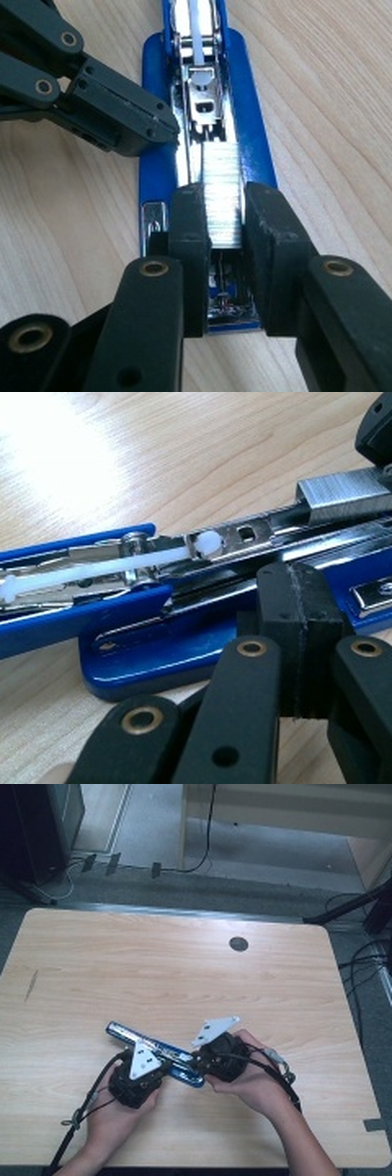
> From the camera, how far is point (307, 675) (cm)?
The camera is 6.3 centimeters from point (307, 675).
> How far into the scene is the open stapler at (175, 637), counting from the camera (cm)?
Looks like 10.9 centimeters.
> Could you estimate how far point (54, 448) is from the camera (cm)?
I'd say 18.7 centimeters.
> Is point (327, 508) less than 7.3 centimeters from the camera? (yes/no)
no
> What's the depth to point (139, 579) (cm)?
The depth is 9.7 centimeters.
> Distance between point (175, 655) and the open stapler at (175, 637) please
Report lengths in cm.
About 0.6 centimeters.
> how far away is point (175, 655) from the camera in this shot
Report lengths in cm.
I'd estimate 10.6 centimeters.
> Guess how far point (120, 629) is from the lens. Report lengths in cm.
Maybe 10.3 centimeters.
